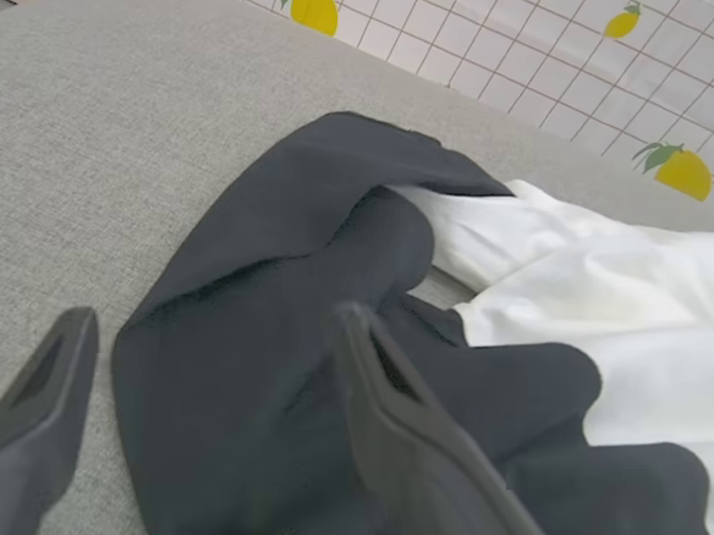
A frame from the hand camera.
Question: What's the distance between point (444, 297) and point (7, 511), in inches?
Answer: 8.3 in.

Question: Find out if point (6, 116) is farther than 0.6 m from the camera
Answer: Nope.

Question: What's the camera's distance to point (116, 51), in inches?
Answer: 12.6 in.

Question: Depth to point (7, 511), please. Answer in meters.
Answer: 0.061 m.

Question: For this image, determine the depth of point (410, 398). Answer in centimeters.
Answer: 8.9 cm.

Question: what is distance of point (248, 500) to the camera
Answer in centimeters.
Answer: 16.4 cm.

